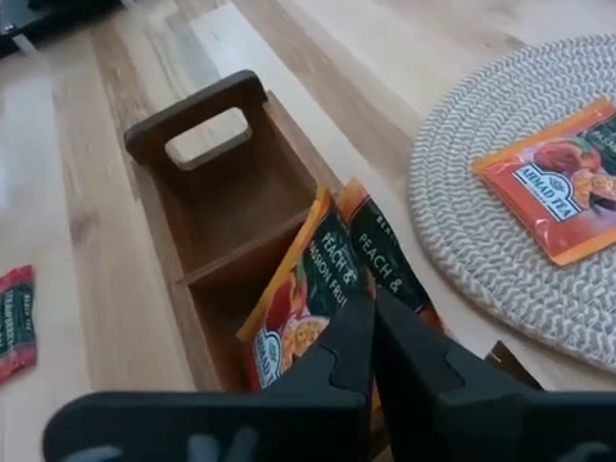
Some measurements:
larger camera distance the orange tea sachet seen at 304,289 or the wooden tray seen at 208,173: The wooden tray
depth reading for point 404,286: 13.2 cm
the wooden tray seen at 208,173 to point 404,286 straight line: 13.1 cm
point 463,226 depth: 18.8 cm
the orange tea sachet seen at 304,289 to point 317,363 straight line: 7.6 cm
depth at point 407,234: 20.2 cm
range to point 589,85: 21.5 cm
